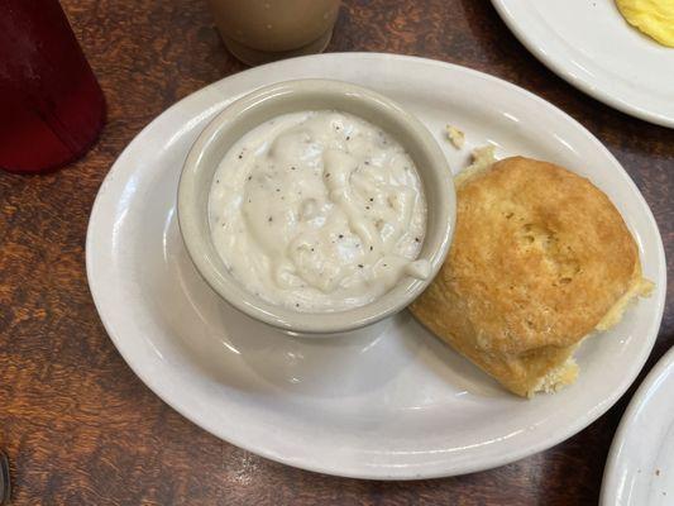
Query: How far is the beige ceramic bowl at (300, 103) located from the creamy sauce at (318, 213)? (Unit: inches)
Result: 2.1
Query: Length of the straight line joining the white oval plate at (349, 377) and the biscuit at (531, 273)? (Unit: inches)
Result: 3.6
Query: From where this photo was taken, how far away is the beige ceramic bowl at (300, 103)? (Unit: inches)
Result: 15.2
